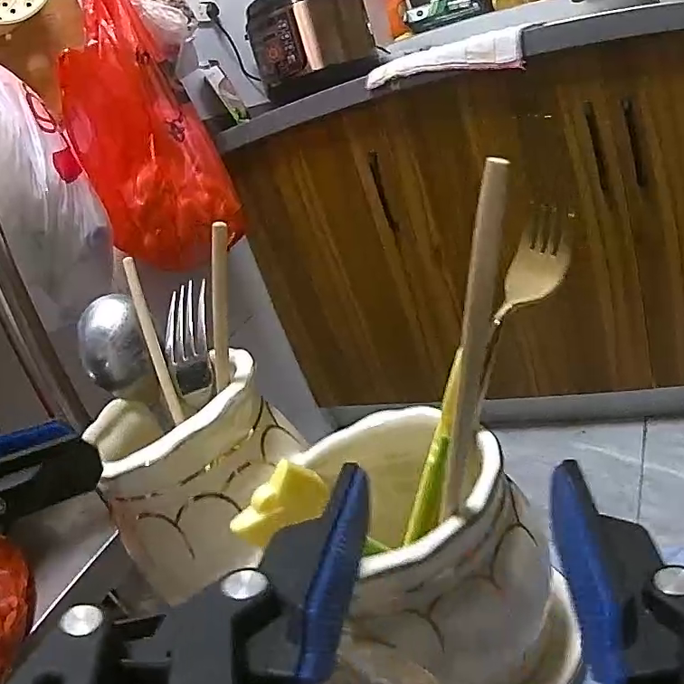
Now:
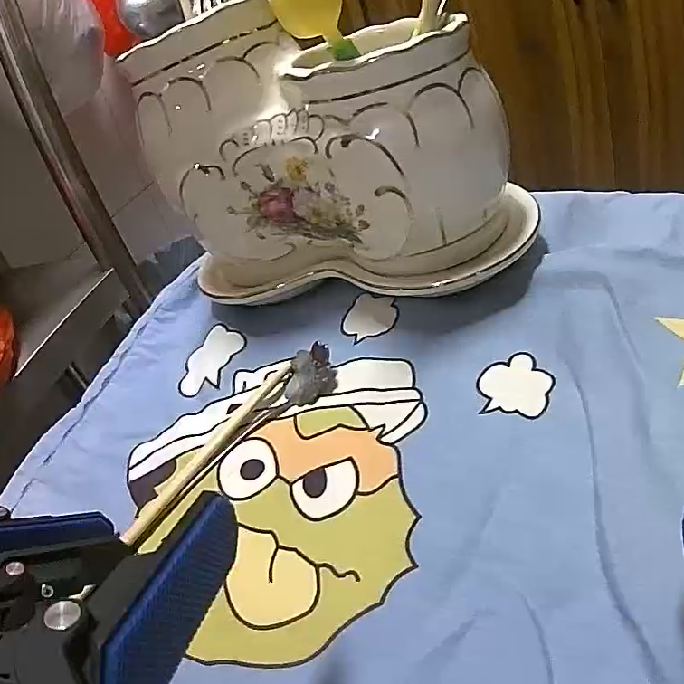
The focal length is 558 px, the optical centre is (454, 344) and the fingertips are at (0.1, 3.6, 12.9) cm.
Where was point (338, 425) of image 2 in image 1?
out of view
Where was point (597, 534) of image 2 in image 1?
out of view
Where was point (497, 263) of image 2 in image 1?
out of view
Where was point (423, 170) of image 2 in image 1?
[449, 664]
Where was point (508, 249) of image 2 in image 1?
out of view
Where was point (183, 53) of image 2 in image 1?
[153, 486]
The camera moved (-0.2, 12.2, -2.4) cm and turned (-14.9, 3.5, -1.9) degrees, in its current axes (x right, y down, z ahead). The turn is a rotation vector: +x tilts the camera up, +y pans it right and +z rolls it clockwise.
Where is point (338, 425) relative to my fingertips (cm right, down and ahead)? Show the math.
In image 1: out of view, so can't triangulate
Depth by eye ≈ 21.2 cm
Right of the camera ≈ -4.5 cm
Down from the camera ≈ 3.2 cm
Offset = (right, down, depth) − fingertips = (-4.5, 3.2, 21.2) − (0.1, 3.6, 12.9) = (-4.6, -0.4, 8.3) cm
Between the fingers? no
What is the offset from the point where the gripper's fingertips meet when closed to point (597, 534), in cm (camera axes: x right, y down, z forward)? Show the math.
In image 1: out of view, so can't triangulate
Depth by eye ≈ 15.4 cm
Right of the camera ≈ 4.2 cm
Down from the camera ≈ 5.6 cm
Offset = (right, down, depth) − fingertips = (4.2, 5.6, 15.4) − (0.1, 3.6, 12.9) = (4.1, 2.0, 2.5) cm
Between the fingers? no
